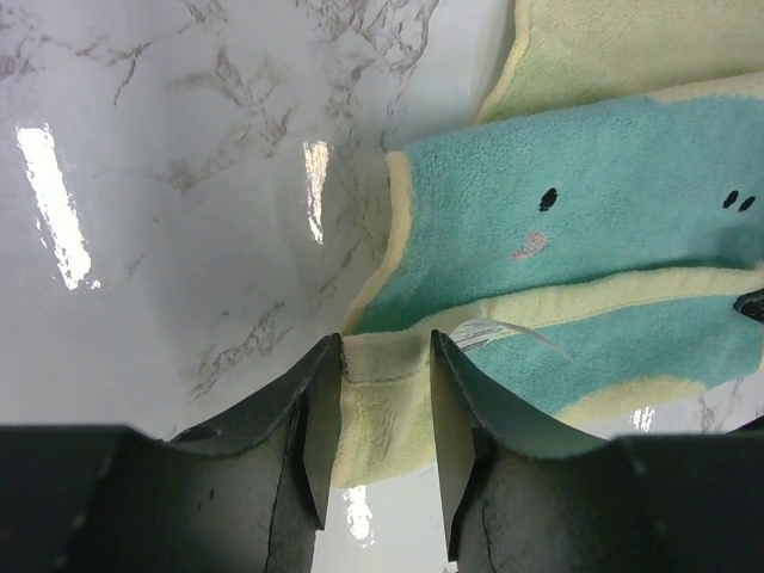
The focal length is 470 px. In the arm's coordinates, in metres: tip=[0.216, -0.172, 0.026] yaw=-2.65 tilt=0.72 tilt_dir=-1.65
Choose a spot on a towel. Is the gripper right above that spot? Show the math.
Towel: pixel (601, 226)
Where the gripper would land: (383, 346)
Gap right in the image ~ 0.090 m
Gap up in the image ~ 0.032 m
Image right, in the arm's axes = (cos(yaw), sin(yaw)) = (cos(-2.65), sin(-2.65)) = (-0.882, -0.472)
Image up, in the arm's axes = (-sin(yaw), cos(yaw)) = (0.472, -0.882)
Move = gap right * image right + gap up * image up = 0.090 * (-0.882, -0.472) + 0.032 * (0.472, -0.882) = (-0.064, -0.071) m
Goal = tip + move = (0.216, -0.172) + (-0.064, -0.071) = (0.152, -0.243) m
Length of the move = sqrt((-0.064)**2 + (-0.071)**2) = 0.096 m
Lined up (within 0.02 m)? 0.096 >= 0.02, so no
